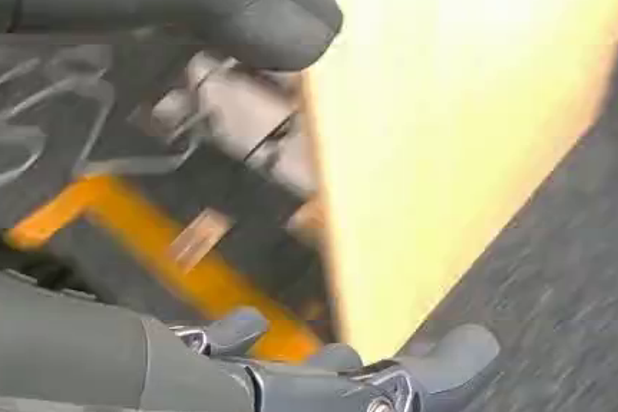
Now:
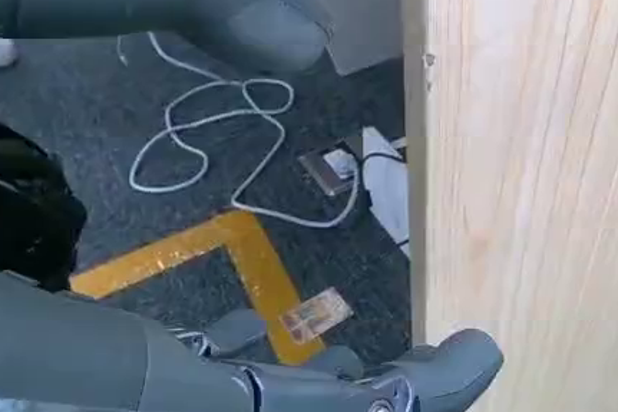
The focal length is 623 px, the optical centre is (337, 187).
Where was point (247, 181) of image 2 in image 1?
[87, 148]
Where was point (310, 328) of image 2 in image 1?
[193, 253]
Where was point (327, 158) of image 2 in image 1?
[160, 106]
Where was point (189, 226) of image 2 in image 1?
[47, 202]
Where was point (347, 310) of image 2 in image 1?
[223, 228]
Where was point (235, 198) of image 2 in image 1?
[81, 167]
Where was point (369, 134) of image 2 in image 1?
[193, 65]
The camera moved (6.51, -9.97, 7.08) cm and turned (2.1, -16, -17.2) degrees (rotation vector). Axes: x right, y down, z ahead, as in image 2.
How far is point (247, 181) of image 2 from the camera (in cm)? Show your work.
Same point in image 1: (87, 148)
Lens distortion: small
With the camera's turn undone = (87, 148) rotated by (-2.1, 16, 17.2) degrees = (288, 130)
Disparity in y = 130 − 181 = -51 px
Pixels from centre = 130 − 187 = -57 px
Depth = (focal length × move down − pixels from centre × move ahead) / disparity = (623 × (-9.97) − (-57) × 7.08) / (-51) = (-6211.31 − (-403.56)) / (-51) = -5807.75 / (-51) = 113.9 cm
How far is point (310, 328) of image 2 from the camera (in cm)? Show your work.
Same point in image 1: (193, 253)
Lens distortion: small
With the camera's turn undone = (193, 253) rotated by (-2.1, 16, 17.2) degrees = (351, 255)
Disparity in y = 255 − 328 = -73 px
Pixels from centre = 255 − 187 = 68 px
Depth = (focal length × move down − pixels from centre × move ahead) / disparity = (623 × (-9.97) − 68 × 7.08) / (-73) = (-6211.31 − 481.44) / (-73) = -6692.75 / (-73) = 91.7 cm
